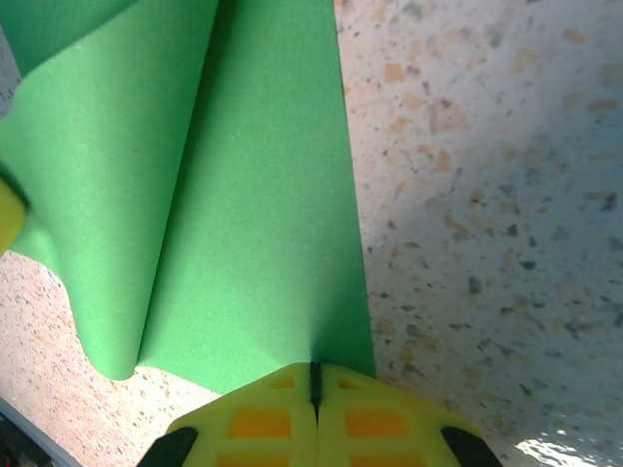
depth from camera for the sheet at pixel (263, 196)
78 millimetres
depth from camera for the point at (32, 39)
99 millimetres
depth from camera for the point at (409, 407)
68 millimetres
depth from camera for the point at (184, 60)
66 millimetres
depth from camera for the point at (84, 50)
62 millimetres
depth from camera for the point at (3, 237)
92 millimetres
